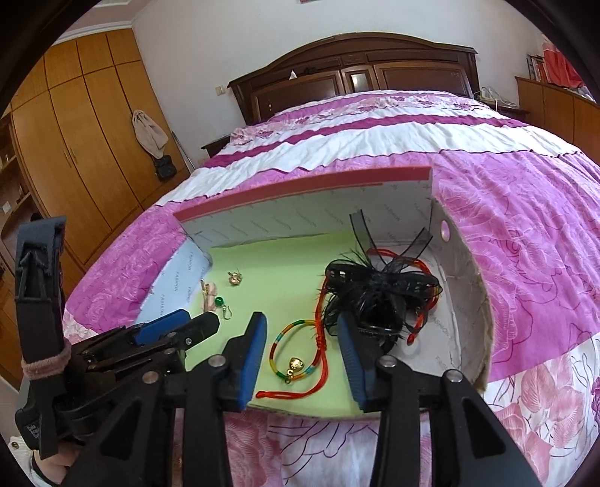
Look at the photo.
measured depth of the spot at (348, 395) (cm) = 13
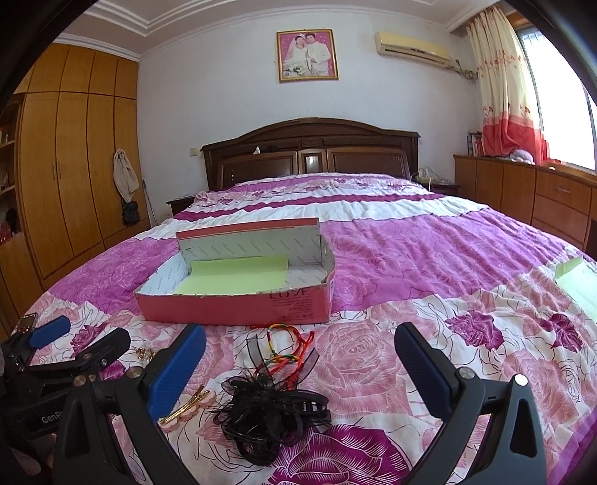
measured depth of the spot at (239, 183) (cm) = 191
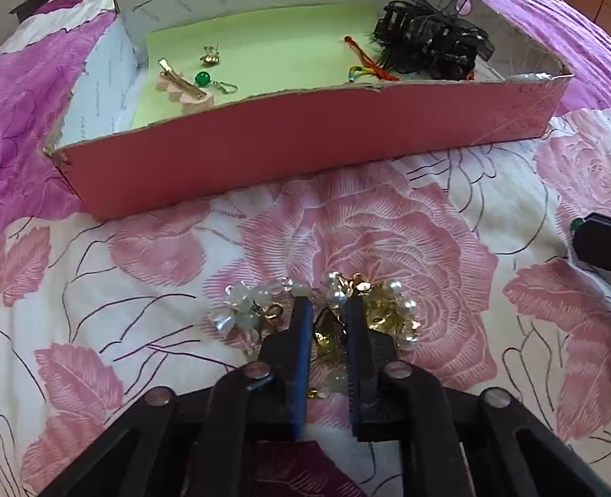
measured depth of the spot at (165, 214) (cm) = 13
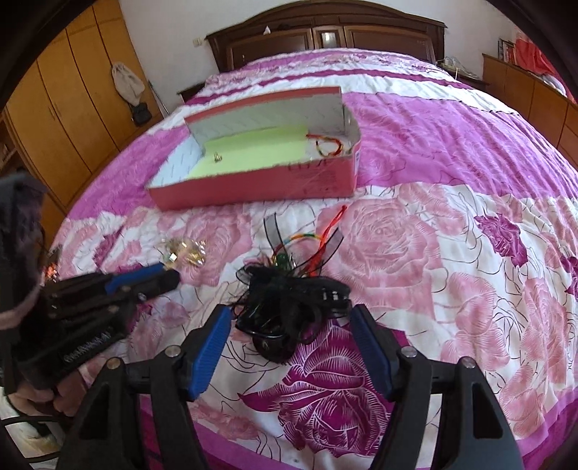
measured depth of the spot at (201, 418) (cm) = 12
